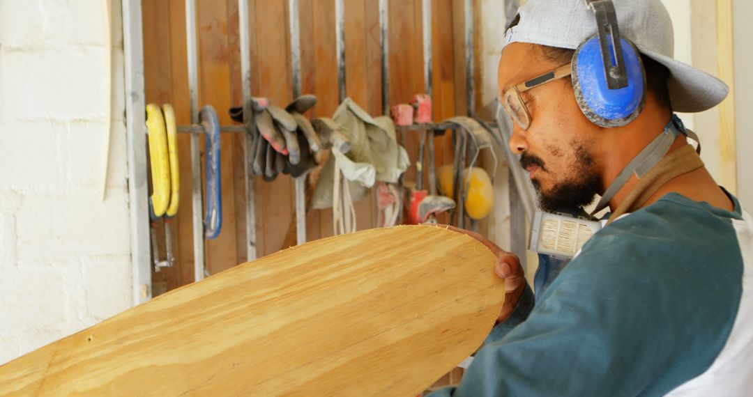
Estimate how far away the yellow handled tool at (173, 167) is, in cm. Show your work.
Edges: (169, 104), (173, 217)
True span across the view ≈ 33.4 cm
Span in the image = √((173 - 169)² + (217 - 104)²) = 113 px
Focal length ≈ 620 px
Depth = focal length × true span / span in the image = 620 × 33.4 / 113 = 183.3 cm
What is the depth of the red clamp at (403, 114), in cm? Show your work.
Edges: (390, 114), (413, 114)
True span across the view ≈ 8.5 cm
Span in the image = 413 - 390 = 23 px
Depth = focal length × true span / span in the image = 620 × 8.5 / 23 = 229.1 cm
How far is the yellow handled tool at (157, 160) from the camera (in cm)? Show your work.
Edges: (155, 104), (161, 216)
True span across the view ≈ 32.9 cm
Span in the image = √((161 - 155)² + (216 - 104)²) = 112 px
Depth = focal length × true span / span in the image = 620 × 32.9 / 112 = 182.1 cm
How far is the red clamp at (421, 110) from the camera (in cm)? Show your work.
Edges: (421, 93), (423, 123)
True span across the view ≈ 11.2 cm
Span in the image = √((423 - 421)² + (123 - 93)²) = 30 px
Depth = focal length × true span / span in the image = 620 × 11.2 / 30 = 231.5 cm
